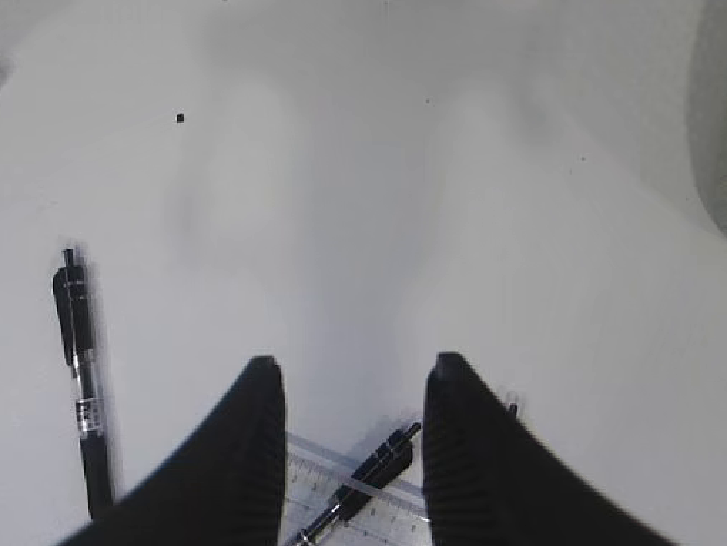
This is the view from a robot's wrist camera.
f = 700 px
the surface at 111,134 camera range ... 361 mm.
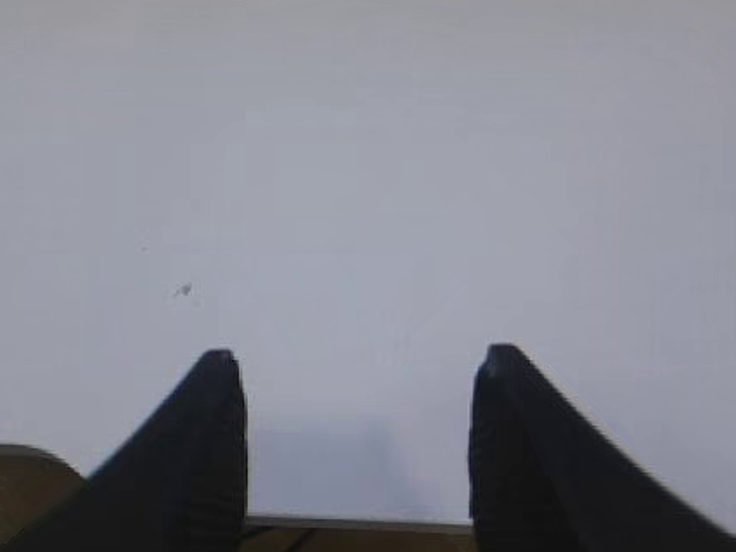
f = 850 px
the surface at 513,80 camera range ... 438 mm.
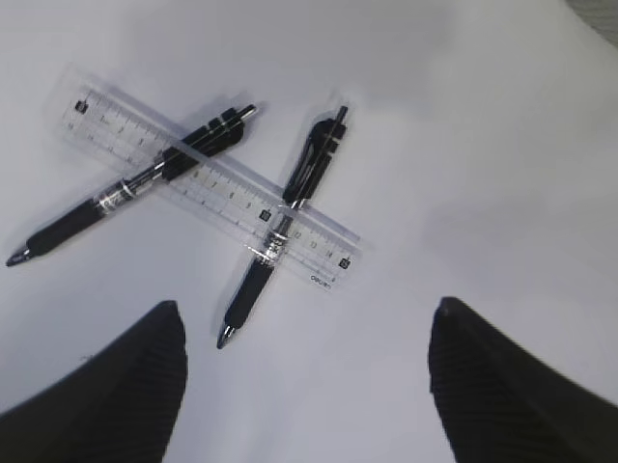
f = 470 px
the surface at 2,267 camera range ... 244 mm.
